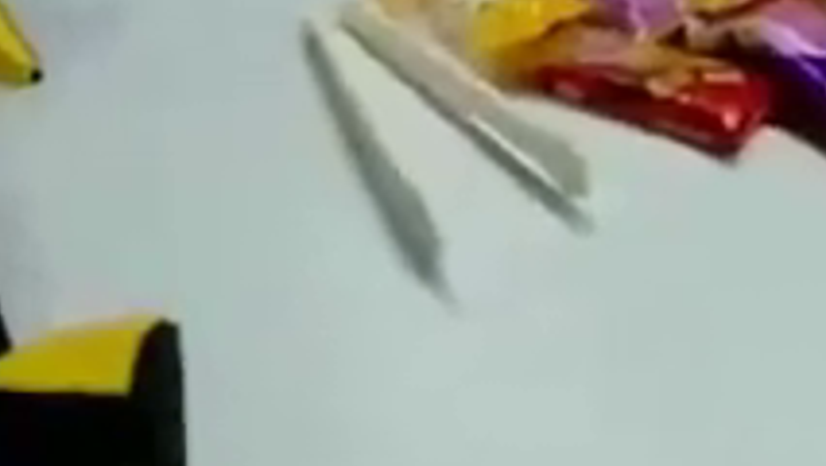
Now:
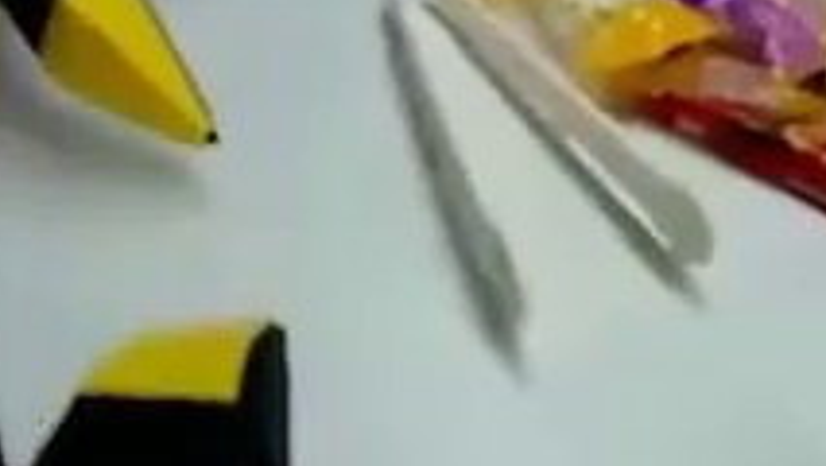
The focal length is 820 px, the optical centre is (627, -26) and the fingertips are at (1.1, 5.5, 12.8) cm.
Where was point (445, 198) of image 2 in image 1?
[372, 178]
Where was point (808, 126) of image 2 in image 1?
[667, 75]
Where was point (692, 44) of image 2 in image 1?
[566, 21]
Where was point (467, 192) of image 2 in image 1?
[389, 170]
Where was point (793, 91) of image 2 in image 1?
[654, 48]
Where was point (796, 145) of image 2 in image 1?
[658, 92]
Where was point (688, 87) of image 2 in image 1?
[566, 58]
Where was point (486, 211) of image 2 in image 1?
[406, 181]
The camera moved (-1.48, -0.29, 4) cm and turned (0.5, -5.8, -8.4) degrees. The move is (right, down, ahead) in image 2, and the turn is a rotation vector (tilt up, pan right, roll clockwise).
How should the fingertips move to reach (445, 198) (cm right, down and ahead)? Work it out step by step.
Match in image 1: (372, 178)
Lens distortion: large, but it mostly cancels out here
With the camera's turn undone = (372, 178) rotated by (-0.5, 5.8, 8.4) degrees = (433, 147)
Disparity in y = 147 - 198 = -51 px
Pixels from centre = 147 - (-26) = 173 px
Depth = (focal length * move down - pixels from centre * move ahead) / disparity = (820 * (-0.29) - 173 * 4) / (-51) = (-237.8 - 692) / (-51) = -929.8 / (-51) = 18.2 cm
Right of the camera ~ -4.2 cm
Down from the camera ~ 5.2 cm
From the fingertips = (right, down, depth) - fingertips = (-4.2, 5.2, 18.2) - (1.1, 5.5, 12.8) = (-5.3, -0.3, 5.4) cm
Between the fingers? no
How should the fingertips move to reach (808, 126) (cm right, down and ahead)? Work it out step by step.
Match in image 1: (667, 75)
Lens distortion: too large to triangulate
Depth ~ 20.4 cm
Right of the camera ~ 4.6 cm
Down from the camera ~ 3.9 cm
From the fingertips = (right, down, depth) - fingertips = (4.6, 3.9, 20.4) - (1.1, 5.5, 12.8) = (3.5, -1.6, 7.6) cm
Between the fingers? no
